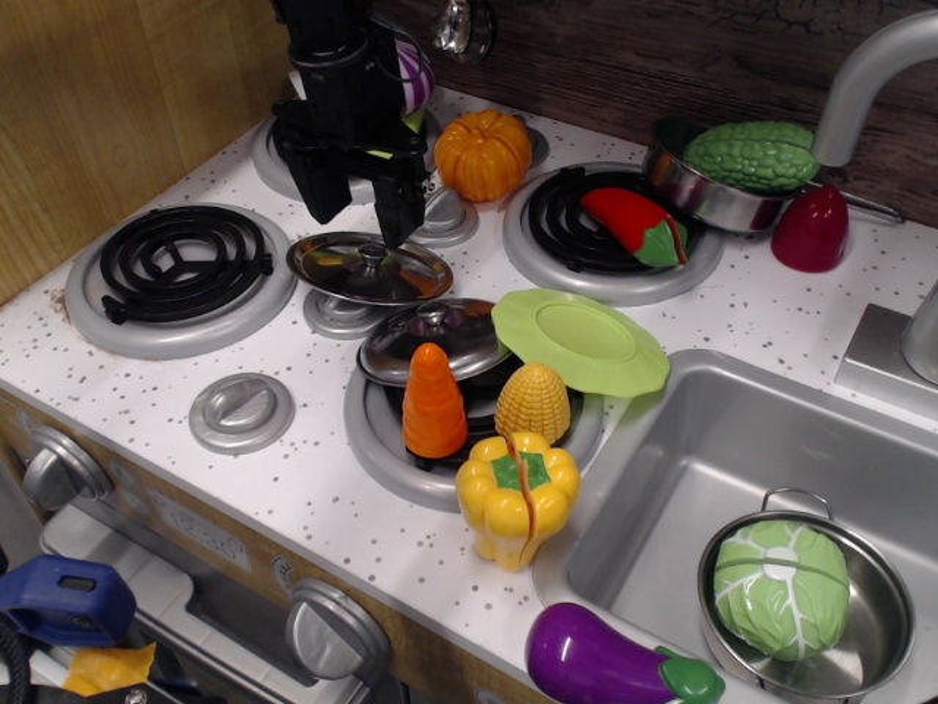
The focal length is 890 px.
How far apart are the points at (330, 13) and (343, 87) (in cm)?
3.6
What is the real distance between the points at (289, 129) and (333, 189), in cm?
4.2
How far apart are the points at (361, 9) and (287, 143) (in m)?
0.097
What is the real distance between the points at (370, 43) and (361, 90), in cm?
2.3
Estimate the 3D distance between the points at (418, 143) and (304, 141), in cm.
7.7
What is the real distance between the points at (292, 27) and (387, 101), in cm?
6.6
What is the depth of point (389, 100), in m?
0.468
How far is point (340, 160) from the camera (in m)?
0.482
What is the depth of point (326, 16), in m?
0.414
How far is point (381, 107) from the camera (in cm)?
46.5
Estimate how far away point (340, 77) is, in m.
0.432
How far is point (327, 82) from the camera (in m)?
0.437
